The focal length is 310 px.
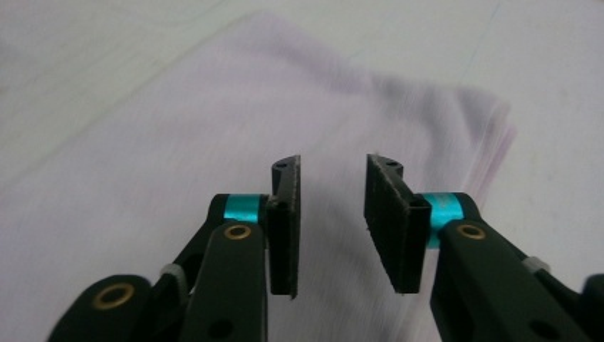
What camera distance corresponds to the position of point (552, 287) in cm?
6.0

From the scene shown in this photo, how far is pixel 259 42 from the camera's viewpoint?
235 mm

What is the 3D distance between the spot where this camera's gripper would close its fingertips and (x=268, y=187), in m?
0.059

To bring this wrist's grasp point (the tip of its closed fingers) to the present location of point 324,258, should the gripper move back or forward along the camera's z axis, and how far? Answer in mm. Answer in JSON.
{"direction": "forward", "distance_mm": 31}

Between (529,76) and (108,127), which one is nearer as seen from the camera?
(108,127)

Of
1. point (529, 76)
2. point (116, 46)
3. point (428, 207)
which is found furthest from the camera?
point (116, 46)

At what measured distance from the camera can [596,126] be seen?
187mm

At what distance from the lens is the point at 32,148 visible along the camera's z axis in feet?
0.594

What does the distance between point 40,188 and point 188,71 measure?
11.3 centimetres

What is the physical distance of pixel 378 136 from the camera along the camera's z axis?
18.3cm

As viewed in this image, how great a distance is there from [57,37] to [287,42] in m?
0.181

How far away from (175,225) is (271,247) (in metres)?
0.096

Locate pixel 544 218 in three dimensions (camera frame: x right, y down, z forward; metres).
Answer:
(0.122, 0.024, 0.154)

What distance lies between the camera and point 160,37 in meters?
0.240

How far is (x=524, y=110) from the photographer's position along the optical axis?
0.194 meters

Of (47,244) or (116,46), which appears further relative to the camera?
(116,46)

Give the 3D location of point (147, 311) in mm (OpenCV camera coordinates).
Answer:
(-26, 24, 52)

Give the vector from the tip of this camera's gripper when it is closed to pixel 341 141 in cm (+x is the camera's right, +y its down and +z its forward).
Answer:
(1.4, -2.3, 6.9)

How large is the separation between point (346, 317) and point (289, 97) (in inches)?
5.25

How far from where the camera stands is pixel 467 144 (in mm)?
179

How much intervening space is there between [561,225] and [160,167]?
0.691ft

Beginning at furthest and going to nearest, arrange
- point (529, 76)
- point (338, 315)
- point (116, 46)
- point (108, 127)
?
1. point (116, 46)
2. point (529, 76)
3. point (108, 127)
4. point (338, 315)

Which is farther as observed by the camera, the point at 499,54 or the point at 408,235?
the point at 499,54

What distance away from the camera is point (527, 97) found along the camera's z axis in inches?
7.88

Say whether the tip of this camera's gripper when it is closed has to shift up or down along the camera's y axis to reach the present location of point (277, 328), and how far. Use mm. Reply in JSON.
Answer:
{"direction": "down", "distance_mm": 59}

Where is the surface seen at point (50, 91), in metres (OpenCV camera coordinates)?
(-0.170, -0.053, 0.208)

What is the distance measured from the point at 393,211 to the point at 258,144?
4.55 inches
